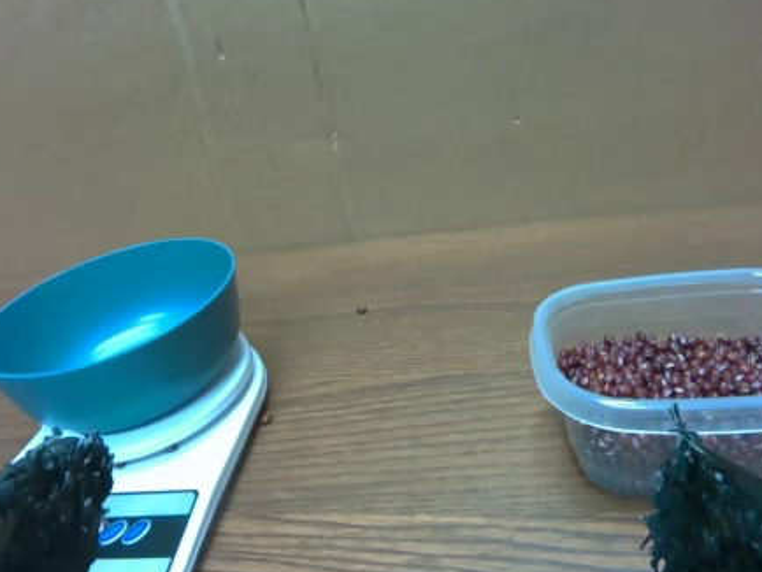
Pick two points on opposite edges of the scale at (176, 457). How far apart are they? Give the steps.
True size ≈ 7.8 cm
Edges: (113, 433), (229, 484)
Apparent size = √((229 − 113)² + (484 − 433)²) = 127 px
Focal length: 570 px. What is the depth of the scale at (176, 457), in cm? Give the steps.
Distance = focal length × true size ÷ apparent size = 570 × 7.8 ÷ 127 = 35.0 cm
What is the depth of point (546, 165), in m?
0.585
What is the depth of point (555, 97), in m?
0.554
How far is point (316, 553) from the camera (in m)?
0.293
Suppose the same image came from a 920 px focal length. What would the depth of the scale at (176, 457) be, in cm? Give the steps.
Distance = focal length × true size ÷ apparent size = 920 × 7.8 ÷ 127 = 56.5 cm
